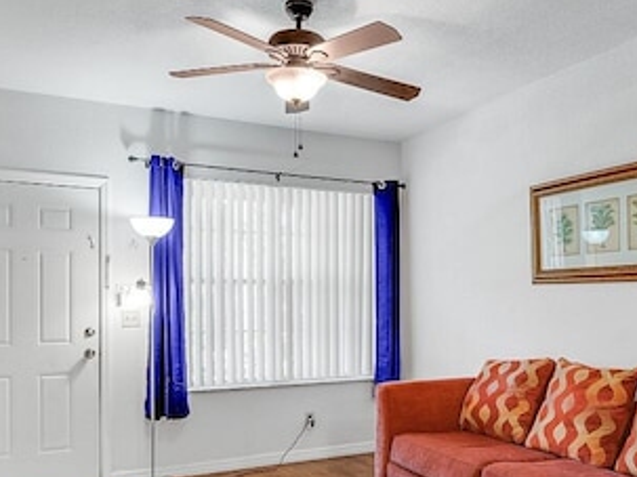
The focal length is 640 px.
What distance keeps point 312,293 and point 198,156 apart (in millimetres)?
1332

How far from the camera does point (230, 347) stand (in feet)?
15.4

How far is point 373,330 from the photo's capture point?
5236mm

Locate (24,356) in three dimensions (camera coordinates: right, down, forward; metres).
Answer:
(-1.88, 0.77, 4.13)

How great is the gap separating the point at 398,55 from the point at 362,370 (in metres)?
2.60

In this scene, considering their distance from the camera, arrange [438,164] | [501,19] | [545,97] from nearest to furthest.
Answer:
[501,19] → [545,97] → [438,164]

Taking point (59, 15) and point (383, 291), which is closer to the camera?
point (59, 15)

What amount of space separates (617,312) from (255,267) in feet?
8.37

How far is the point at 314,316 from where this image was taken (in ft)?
16.5

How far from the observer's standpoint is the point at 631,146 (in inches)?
134

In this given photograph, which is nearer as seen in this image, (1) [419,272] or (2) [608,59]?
(2) [608,59]

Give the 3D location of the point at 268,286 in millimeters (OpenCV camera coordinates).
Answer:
(-374, 381, 4872)

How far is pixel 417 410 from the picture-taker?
3.67 m

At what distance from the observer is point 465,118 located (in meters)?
4.70

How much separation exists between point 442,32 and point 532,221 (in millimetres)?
1345

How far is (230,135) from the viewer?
486 cm

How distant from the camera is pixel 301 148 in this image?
5.07 meters

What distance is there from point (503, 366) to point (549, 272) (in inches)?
25.8

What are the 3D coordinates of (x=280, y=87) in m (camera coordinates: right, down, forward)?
(-0.16, -0.65, 2.91)

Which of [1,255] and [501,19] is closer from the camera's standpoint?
[501,19]

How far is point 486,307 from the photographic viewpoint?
14.4 ft

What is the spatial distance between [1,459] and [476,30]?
378cm

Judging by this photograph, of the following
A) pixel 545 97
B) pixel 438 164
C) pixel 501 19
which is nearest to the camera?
pixel 501 19
